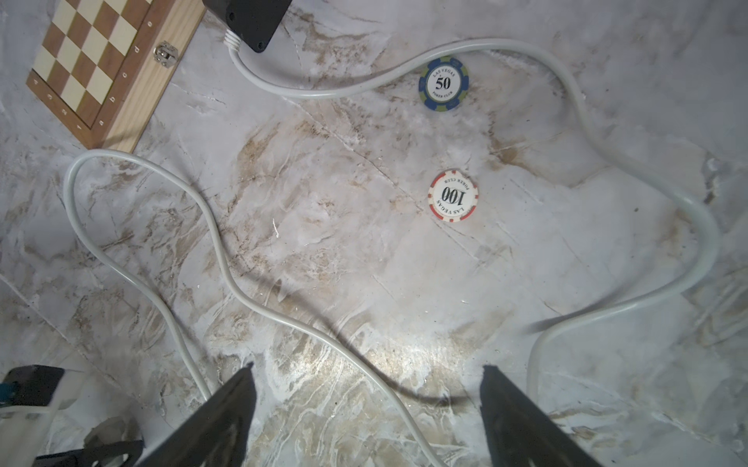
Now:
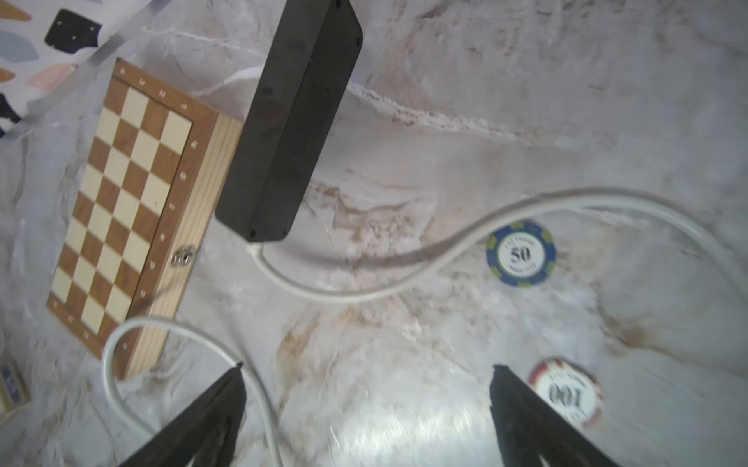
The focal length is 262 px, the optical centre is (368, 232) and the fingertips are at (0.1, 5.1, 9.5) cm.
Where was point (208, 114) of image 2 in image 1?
out of view
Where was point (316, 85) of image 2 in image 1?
out of view
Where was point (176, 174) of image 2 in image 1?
out of view
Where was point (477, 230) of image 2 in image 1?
[415, 59]
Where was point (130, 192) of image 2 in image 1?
out of view
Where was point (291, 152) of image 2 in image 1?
out of view
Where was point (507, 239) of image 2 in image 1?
[435, 70]
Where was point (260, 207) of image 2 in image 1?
out of view
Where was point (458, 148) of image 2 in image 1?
out of view
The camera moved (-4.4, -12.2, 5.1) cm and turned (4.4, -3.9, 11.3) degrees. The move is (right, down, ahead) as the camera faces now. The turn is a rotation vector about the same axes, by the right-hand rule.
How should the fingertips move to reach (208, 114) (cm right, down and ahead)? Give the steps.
Same point in image 1: out of view, so can't triangulate
Estimated depth ≈ 20.1 cm
Right of the camera ≈ -12.3 cm
Down from the camera ≈ -8.4 cm
Offset = (right, down, depth) − fingertips = (-12.3, -8.4, 20.1) − (0.1, 5.1, 9.5) = (-12.4, -13.5, 10.6) cm
Would closing now pinch that exact spot? no
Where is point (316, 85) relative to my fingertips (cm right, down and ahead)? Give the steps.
Same point in image 1: out of view, so can't triangulate
Estimated depth ≈ 17.4 cm
Right of the camera ≈ -3.4 cm
Down from the camera ≈ -9.1 cm
Offset = (right, down, depth) − fingertips = (-3.4, -9.1, 17.4) − (0.1, 5.1, 9.5) = (-3.5, -14.2, 7.9) cm
Would closing now pinch that exact spot? no
